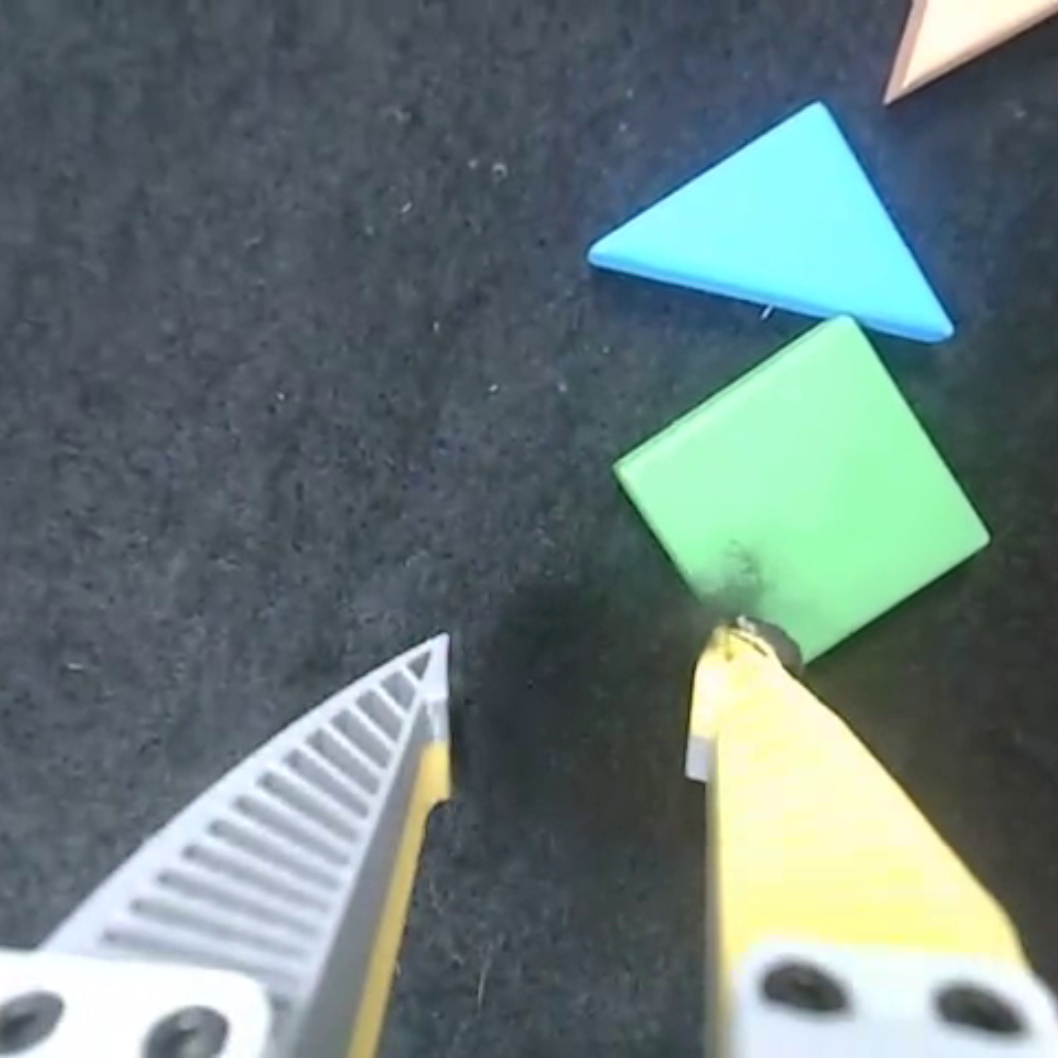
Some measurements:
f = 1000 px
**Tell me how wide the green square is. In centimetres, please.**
3.5

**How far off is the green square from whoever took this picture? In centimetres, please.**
12.8

